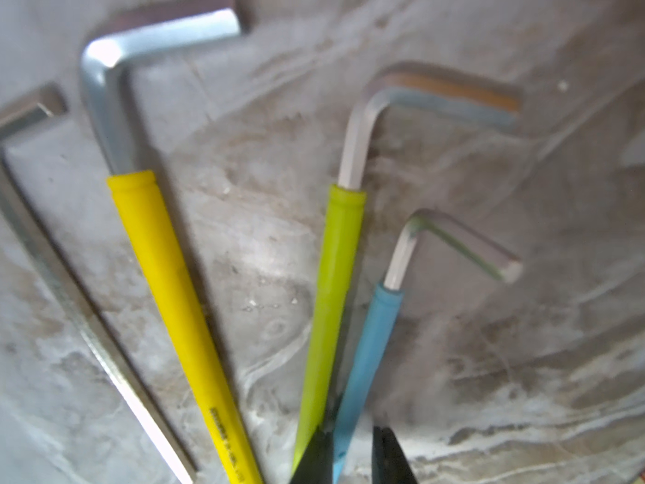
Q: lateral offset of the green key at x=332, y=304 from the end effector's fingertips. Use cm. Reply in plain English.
The side offset from the fingertips to the green key at x=332, y=304 works out to 0.6cm left.
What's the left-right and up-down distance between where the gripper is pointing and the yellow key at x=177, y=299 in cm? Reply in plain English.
Getting the TCP in line with the yellow key at x=177, y=299 takes 4.5cm left and 4.6cm up.
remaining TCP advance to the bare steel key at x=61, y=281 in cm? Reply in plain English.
For the fingertips to be even with the bare steel key at x=61, y=281, the arm must advance 1.0cm.
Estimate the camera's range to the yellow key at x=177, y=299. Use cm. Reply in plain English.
The picture puts the yellow key at x=177, y=299 at a depth of 7.8cm.
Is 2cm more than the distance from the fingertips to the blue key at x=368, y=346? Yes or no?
No.
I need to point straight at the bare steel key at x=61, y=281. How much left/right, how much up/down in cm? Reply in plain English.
In the plane perpendicular to the gripper's axis, the tool must move to align with the bare steel key at x=61, y=281 by 7.9cm left and 4.8cm up.
